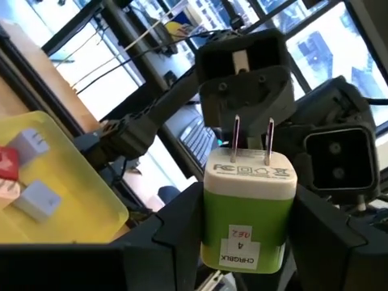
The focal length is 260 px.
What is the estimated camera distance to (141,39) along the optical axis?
37.80 inches

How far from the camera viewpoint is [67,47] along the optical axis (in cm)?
237.7

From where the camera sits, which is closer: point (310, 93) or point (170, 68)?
point (310, 93)

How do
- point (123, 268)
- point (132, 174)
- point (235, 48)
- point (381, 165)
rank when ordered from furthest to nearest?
1. point (381, 165)
2. point (132, 174)
3. point (235, 48)
4. point (123, 268)

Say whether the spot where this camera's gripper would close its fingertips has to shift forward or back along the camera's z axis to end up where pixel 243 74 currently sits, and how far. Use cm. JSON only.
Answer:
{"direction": "forward", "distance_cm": 5.5}

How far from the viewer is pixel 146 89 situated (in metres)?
0.95

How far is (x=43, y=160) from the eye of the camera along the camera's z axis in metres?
0.52

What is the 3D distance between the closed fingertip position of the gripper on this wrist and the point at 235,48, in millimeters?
107

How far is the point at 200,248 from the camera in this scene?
90mm

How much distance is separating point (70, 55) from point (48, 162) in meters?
2.23

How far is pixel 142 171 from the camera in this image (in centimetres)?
78.0

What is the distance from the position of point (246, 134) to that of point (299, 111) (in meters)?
0.15

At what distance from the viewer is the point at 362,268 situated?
0.05 meters

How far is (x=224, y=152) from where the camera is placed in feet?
0.34

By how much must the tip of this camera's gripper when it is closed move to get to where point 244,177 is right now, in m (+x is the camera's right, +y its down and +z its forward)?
(-0.004, -0.010, -0.022)

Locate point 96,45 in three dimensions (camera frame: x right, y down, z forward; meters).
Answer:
(-0.973, -0.998, 2.714)

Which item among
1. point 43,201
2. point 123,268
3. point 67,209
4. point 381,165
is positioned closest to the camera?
point 123,268

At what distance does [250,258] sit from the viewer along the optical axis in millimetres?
93

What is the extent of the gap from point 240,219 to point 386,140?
11.486 feet

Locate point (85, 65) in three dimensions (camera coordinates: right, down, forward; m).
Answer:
(-1.013, -0.755, 2.557)

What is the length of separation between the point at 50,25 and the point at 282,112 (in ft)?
9.68

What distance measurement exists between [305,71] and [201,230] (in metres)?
3.39

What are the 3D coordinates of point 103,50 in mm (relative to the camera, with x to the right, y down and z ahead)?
(-908, -965, 2754)

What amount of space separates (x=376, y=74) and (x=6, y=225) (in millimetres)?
3624

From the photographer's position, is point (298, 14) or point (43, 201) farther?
point (298, 14)

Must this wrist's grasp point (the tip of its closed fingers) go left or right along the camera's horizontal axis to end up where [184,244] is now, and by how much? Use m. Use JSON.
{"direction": "left", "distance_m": 0.023}

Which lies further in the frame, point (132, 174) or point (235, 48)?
point (132, 174)
